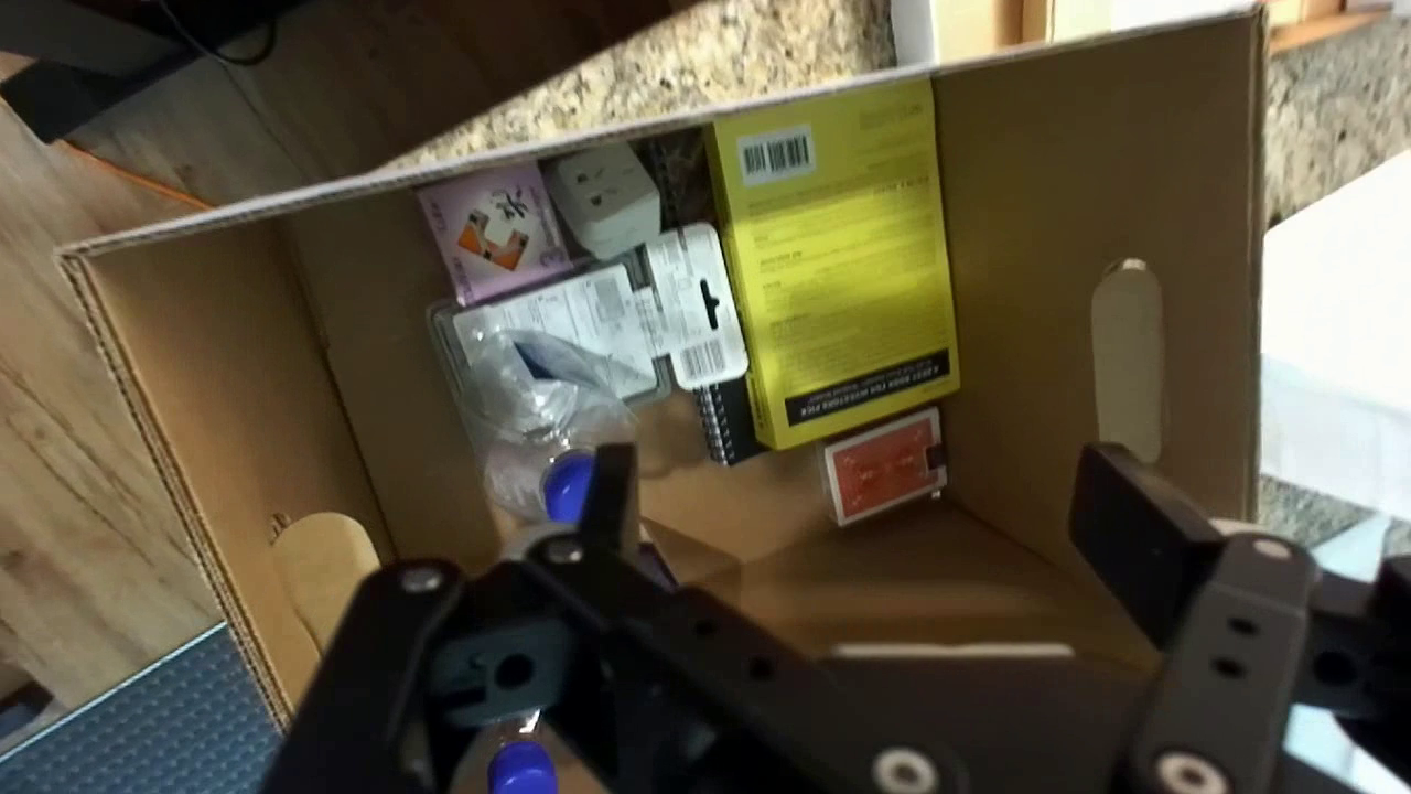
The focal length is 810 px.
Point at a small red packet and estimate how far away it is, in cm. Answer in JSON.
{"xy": [884, 464], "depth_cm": 58.1}
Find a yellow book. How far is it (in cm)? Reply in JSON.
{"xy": [825, 172], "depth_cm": 48.2}
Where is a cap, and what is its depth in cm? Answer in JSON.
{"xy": [570, 470], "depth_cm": 31.5}
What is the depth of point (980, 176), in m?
0.469
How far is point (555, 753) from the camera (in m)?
0.430
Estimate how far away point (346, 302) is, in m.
0.453
